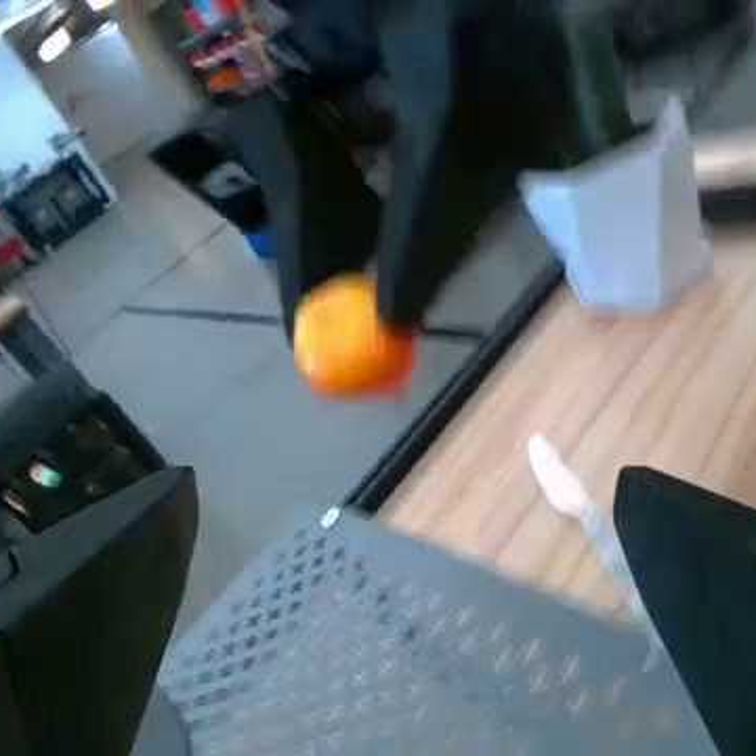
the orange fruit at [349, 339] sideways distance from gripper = 1 centimetre to the left.
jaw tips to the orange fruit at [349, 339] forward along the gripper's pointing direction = 6 centimetres.
